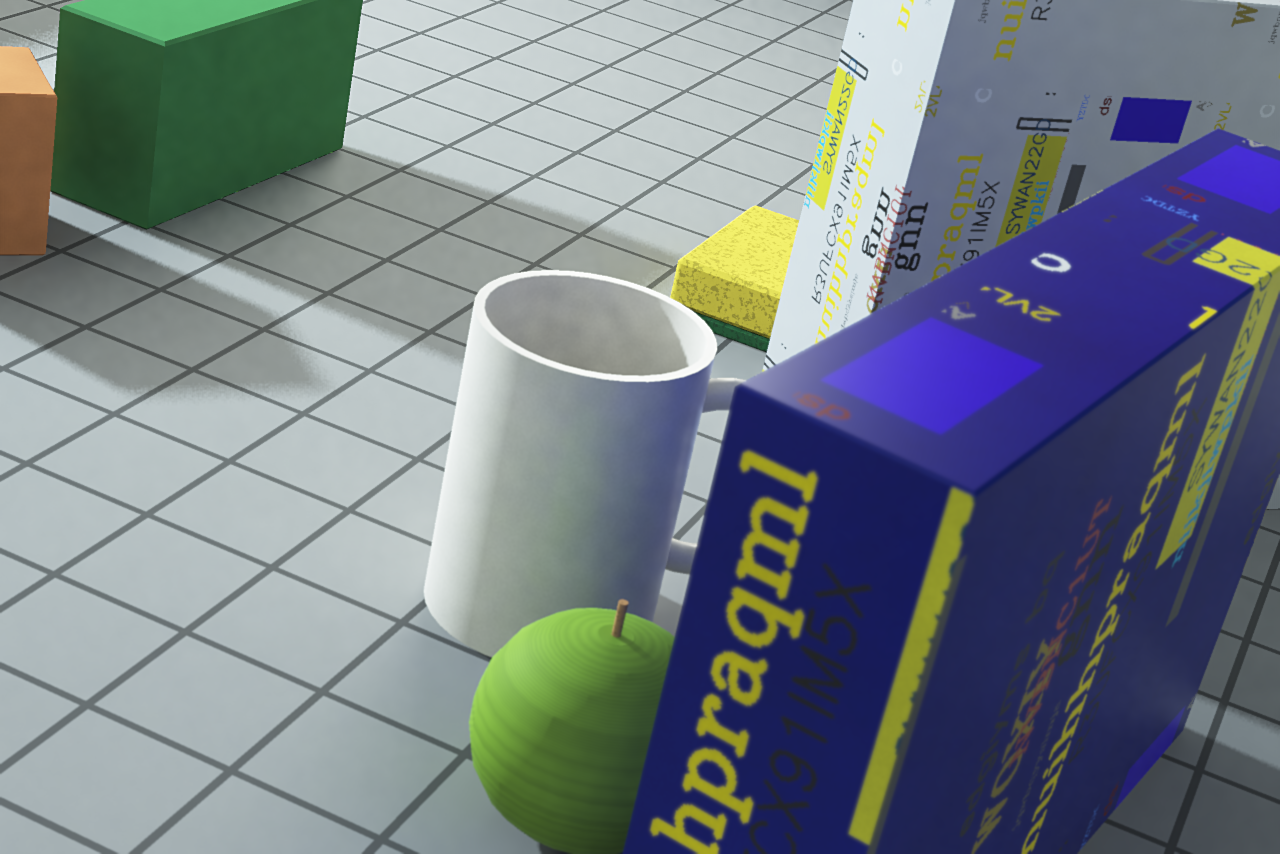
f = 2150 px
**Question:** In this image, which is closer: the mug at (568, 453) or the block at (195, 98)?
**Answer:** the mug

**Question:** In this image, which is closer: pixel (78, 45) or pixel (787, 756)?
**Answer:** pixel (787, 756)

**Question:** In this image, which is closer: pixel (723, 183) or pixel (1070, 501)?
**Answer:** pixel (1070, 501)

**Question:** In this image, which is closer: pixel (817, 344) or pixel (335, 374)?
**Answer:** pixel (817, 344)

